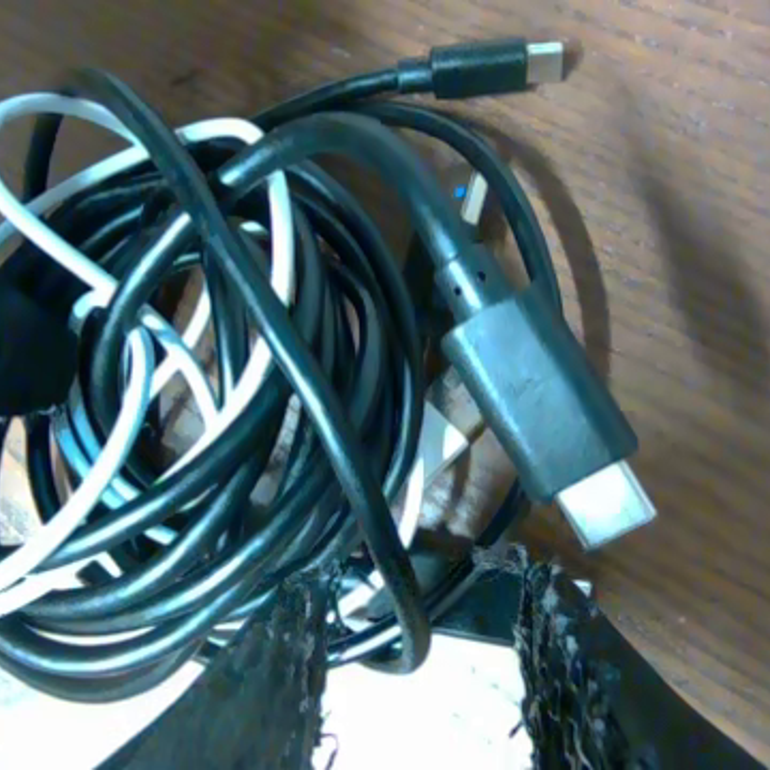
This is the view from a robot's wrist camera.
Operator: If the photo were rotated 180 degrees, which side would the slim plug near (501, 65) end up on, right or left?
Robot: left
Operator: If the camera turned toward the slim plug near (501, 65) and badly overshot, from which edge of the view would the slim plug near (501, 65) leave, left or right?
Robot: left
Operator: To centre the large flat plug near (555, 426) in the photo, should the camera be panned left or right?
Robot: right
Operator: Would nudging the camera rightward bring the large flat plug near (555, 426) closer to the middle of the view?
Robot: yes
